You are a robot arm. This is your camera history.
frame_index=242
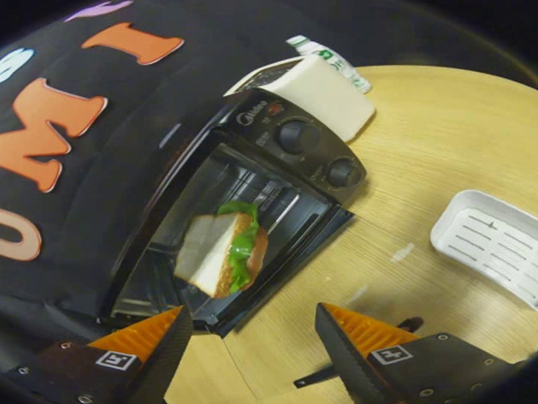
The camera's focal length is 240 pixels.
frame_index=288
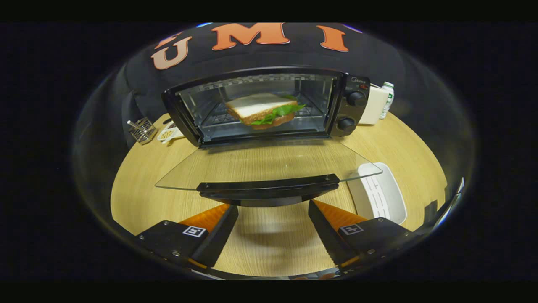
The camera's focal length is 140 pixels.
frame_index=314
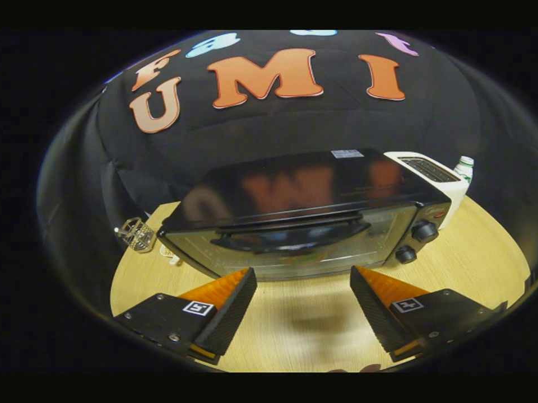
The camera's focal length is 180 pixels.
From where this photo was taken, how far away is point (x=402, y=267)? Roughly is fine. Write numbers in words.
Twenty-six centimetres.
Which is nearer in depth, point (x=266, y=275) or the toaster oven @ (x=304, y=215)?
The toaster oven @ (x=304, y=215).
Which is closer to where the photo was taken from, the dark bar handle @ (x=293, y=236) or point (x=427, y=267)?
The dark bar handle @ (x=293, y=236).
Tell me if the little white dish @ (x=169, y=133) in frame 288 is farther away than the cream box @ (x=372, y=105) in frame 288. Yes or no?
Yes.
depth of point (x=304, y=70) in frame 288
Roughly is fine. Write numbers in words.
Sixteen centimetres.
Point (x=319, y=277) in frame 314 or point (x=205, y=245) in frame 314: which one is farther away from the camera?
Point (x=319, y=277) in frame 314.
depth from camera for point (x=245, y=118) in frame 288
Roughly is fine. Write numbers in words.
Twenty-one centimetres.
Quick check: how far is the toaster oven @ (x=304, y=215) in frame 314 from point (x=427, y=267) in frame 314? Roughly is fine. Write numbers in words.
Thirty centimetres.
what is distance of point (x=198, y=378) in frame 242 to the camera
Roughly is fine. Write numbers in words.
Thirty-two centimetres.
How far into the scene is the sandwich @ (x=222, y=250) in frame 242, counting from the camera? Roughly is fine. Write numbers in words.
Twenty-three centimetres.
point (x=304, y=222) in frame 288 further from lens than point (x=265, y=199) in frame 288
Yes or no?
Yes.
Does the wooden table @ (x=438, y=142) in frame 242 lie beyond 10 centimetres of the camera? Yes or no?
Yes.
